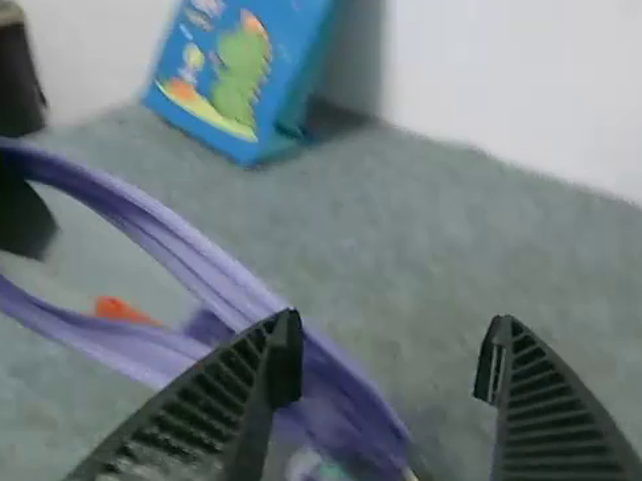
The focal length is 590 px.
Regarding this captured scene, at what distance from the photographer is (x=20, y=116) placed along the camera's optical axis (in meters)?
1.233

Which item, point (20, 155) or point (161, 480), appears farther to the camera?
point (20, 155)

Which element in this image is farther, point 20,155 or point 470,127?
point 470,127

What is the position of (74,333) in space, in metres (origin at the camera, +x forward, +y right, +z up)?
(0.191, -0.076, -0.029)

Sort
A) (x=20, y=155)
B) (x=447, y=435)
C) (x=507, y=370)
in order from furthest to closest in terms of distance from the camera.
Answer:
1. (x=447, y=435)
2. (x=20, y=155)
3. (x=507, y=370)

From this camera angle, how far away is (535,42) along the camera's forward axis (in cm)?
45.0

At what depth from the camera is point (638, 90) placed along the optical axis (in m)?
0.416

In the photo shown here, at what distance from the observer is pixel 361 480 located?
0.279m

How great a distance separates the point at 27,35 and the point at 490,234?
96.7 centimetres

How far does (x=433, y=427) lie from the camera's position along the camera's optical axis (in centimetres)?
30.5

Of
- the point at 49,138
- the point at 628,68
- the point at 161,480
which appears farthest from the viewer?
the point at 49,138

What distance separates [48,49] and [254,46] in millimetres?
658

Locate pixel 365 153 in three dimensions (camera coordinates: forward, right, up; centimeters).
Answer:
(52.0, 3.9, 7.6)

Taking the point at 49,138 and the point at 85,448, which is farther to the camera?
the point at 49,138

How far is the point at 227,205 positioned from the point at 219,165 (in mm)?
64

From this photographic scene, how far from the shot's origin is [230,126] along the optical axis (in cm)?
53.9

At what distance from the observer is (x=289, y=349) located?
11.8 centimetres

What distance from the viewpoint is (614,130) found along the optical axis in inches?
17.35

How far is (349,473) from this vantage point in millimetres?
275

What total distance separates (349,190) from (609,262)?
197 millimetres

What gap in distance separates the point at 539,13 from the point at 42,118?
40.34 inches

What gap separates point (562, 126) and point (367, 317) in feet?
0.782

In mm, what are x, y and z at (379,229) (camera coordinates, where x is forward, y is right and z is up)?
(433, 43, 8)
